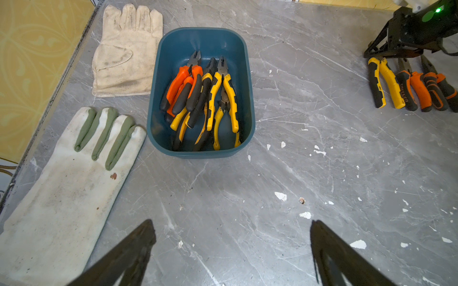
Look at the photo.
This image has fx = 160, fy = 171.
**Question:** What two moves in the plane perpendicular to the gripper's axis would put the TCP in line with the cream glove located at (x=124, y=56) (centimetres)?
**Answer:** The alignment correction needed for the cream glove located at (x=124, y=56) in the tool frame is 23.1 cm to the left and 8.0 cm up.

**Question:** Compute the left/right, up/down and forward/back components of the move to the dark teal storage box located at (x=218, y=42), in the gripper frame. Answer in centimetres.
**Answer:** The TCP reaches the dark teal storage box located at (x=218, y=42) after a tool-frame translation of 2.4 cm to the left, 10.5 cm up and 31.6 cm forward.

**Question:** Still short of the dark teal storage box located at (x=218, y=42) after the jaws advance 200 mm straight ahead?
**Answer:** Yes.

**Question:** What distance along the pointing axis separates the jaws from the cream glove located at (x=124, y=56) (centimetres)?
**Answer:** That'd be 32.7 cm.

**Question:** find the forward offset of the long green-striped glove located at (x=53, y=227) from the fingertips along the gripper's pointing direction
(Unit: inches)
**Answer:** 3.6 in forward.

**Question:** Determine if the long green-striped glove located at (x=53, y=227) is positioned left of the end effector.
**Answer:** Yes.

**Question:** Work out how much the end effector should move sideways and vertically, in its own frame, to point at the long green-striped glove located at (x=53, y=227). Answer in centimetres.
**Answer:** Move the gripper 26.1 cm to the left and 12.8 cm down.

